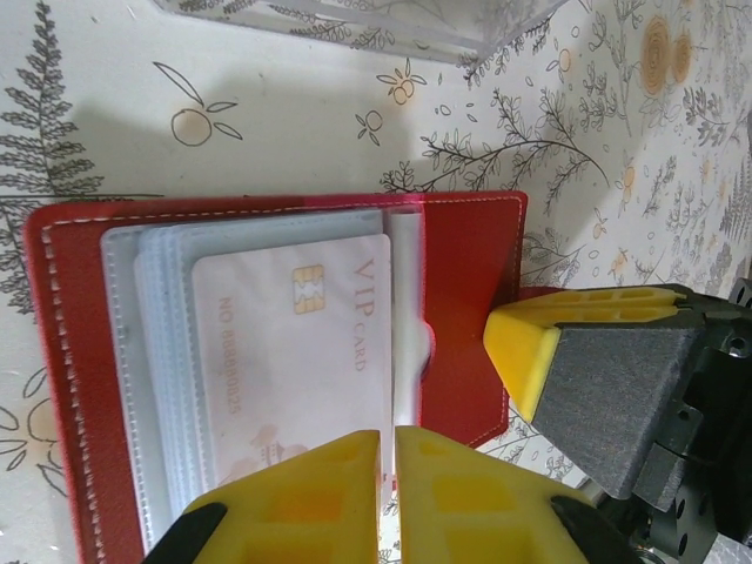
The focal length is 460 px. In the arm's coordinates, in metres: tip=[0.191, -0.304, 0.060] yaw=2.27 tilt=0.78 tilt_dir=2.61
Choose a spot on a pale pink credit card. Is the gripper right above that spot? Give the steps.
Pale pink credit card: pixel (294, 342)
Spot straight below the gripper: (304, 400)
Error right in the picture ≈ -0.002 m
Error up in the picture ≈ 0.016 m
Picture right, in the arm's axes = (cos(yaw), sin(yaw)) = (cos(2.27), sin(2.27)) = (-0.644, 0.765)
Picture up, in the arm's axes = (-sin(yaw), cos(yaw)) = (-0.765, -0.644)
Move = error right × picture right + error up × picture up = -0.002 × (-0.644, 0.765) + 0.016 × (-0.765, -0.644) = (-0.011, -0.012) m
Target = tip + move = (0.191, -0.304) + (-0.011, -0.012) = (0.180, -0.316) m
Distance to move = √((-0.011)² + (-0.012)²) = 0.016 m
Lined up (within 0.02 m)? 0.016 < 0.02, so yes
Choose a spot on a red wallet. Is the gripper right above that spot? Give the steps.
Red wallet: pixel (464, 294)
Spot straight below the gripper: (304, 400)
Error right in the picture ≈ 0.073 m
Error up in the picture ≈ 0.013 m
Picture right, in the arm's axes = (cos(yaw), sin(yaw)) = (cos(2.27), sin(2.27)) = (-0.644, 0.765)
Picture up, in the arm's axes = (-sin(yaw), cos(yaw)) = (-0.765, -0.644)
Move = error right × picture right + error up × picture up = 0.073 × (-0.644, 0.765) + 0.013 × (-0.765, -0.644) = (-0.057, 0.047) m
Target = tip + move = (0.191, -0.304) + (-0.057, 0.047) = (0.134, -0.257) m
Distance to move = √((-0.057)² + 0.047²) = 0.074 m
Lined up (within 0.02 m)? 0.074 ≥ 0.02, so no
